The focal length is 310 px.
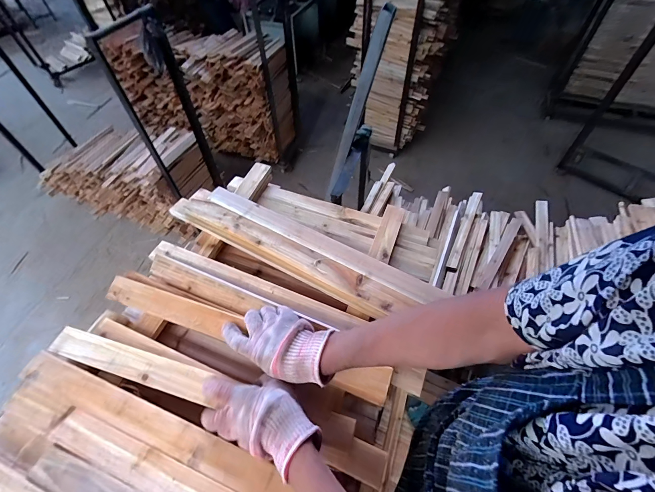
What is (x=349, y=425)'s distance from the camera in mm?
425

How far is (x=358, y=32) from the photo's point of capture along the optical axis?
7.479ft

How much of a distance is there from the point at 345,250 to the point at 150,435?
40.0cm

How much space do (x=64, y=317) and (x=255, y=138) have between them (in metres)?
1.855

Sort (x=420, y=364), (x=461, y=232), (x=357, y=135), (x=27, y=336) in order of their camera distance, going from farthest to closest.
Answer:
(x=27, y=336) → (x=461, y=232) → (x=357, y=135) → (x=420, y=364)

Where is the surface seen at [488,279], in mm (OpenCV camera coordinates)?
(619, 131, 1209)

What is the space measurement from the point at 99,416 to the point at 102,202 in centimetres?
234.7

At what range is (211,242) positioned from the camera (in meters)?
0.629

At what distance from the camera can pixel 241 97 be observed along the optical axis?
7.771 feet

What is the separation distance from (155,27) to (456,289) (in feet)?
5.880

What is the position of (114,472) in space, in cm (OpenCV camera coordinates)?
(-26.7, 28.4, 39.3)

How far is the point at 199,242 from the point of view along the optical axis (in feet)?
2.081

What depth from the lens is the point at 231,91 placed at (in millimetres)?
2333

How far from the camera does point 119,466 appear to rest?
397mm

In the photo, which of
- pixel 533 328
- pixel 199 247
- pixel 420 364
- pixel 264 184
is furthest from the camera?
pixel 264 184

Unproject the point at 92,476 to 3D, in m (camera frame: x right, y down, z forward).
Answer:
(-0.292, 0.286, 0.390)

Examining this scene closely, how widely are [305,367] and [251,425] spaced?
0.096 m

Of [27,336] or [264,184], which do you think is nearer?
[264,184]

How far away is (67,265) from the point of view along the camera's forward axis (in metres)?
2.275

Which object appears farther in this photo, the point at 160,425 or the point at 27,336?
the point at 27,336

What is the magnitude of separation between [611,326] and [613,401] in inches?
1.91

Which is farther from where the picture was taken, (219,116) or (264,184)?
(219,116)

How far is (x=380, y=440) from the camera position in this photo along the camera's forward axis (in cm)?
112.8
